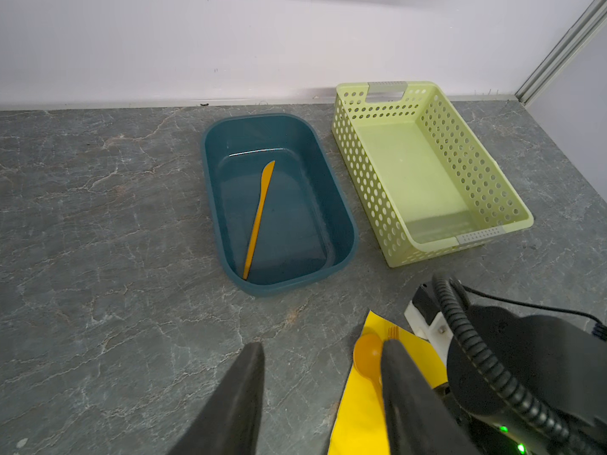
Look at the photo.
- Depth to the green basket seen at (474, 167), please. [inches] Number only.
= 19.1
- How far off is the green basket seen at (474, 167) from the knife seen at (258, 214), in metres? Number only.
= 0.363
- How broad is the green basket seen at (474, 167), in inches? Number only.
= 8.8
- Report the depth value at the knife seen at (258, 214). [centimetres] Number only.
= 40.6
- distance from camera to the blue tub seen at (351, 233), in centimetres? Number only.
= 36.0
